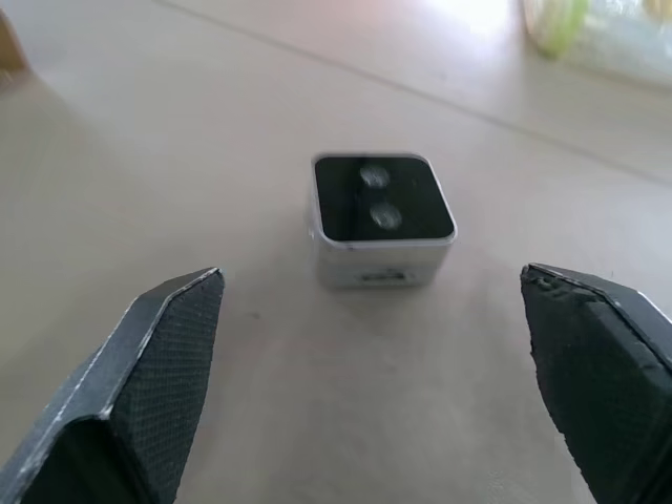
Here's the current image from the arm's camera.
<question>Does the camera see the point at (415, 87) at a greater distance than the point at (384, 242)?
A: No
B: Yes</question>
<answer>B</answer>
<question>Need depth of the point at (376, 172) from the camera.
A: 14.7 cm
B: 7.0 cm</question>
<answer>A</answer>
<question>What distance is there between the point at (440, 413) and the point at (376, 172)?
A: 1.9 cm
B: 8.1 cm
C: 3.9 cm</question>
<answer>B</answer>
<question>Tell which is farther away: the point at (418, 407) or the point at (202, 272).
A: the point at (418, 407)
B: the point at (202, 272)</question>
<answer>A</answer>
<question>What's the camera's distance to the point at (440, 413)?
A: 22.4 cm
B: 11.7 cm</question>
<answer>B</answer>
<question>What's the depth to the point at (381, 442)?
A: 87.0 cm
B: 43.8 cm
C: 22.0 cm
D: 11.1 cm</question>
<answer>D</answer>
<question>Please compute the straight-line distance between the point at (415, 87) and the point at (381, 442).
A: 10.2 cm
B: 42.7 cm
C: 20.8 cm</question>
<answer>C</answer>
